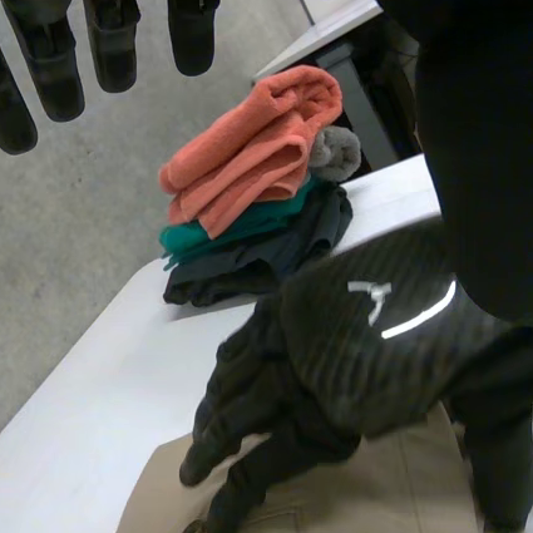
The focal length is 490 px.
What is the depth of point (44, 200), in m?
0.861
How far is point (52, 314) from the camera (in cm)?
81.1
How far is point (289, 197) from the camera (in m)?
0.537
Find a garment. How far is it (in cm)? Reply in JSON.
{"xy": [186, 240], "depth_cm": 64.9}
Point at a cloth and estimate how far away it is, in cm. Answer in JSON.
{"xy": [250, 157], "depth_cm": 54.5}
